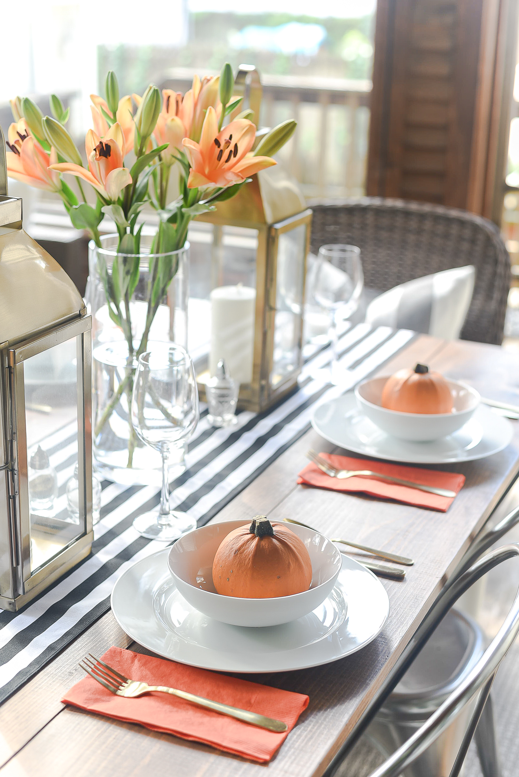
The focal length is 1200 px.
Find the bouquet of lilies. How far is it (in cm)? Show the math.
Position in the image: (143, 178)
Endpoints: (96, 433), (227, 63)
Size in the image = sqrt((227 - 96)^2 + (433 - 63)^2) = 393 px
Actual size: about 45.1 cm
Depth = focal length * actual size / size in the image = 1200 * 45.1 / 393 = 137.7 cm
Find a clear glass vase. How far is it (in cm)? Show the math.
Position in the image: (128, 344)
Endpoints: (124, 482), (142, 237)
Size in the image = sqrt((142 - 124)^2 + (482 - 237)^2) = 246 px
Actual size: about 29.7 cm
Depth = focal length * actual size / size in the image = 1200 * 29.7 / 246 = 144.9 cm
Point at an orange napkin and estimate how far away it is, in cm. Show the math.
Position in the image: (189, 712)
Endpoints: (75, 684), (294, 724)
Size in the image = sqrt((294 - 75)^2 + (724 - 684)^2) = 223 px
Actual size: about 19.8 cm
Depth = focal length * actual size / size in the image = 1200 * 19.8 / 223 = 106.5 cm
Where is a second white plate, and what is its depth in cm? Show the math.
Position in the image: (239, 643)
Endpoints: (116, 618), (382, 627)
Size in the image = sqrt((382 - 116)^2 + (627 - 618)^2) = 266 px
Actual size: about 25.2 cm
Depth = focal length * actual size / size in the image = 1200 * 25.2 / 266 = 113.7 cm
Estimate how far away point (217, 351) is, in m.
1.726
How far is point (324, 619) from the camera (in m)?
1.147
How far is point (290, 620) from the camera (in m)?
1.120
